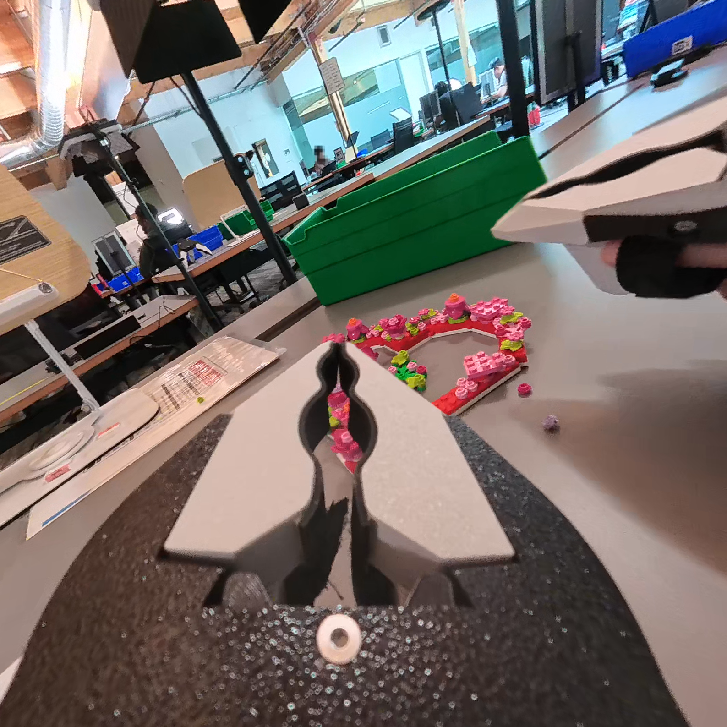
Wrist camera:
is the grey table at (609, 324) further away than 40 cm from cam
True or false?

False

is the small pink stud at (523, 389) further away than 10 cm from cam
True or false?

True

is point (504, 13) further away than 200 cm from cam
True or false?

False

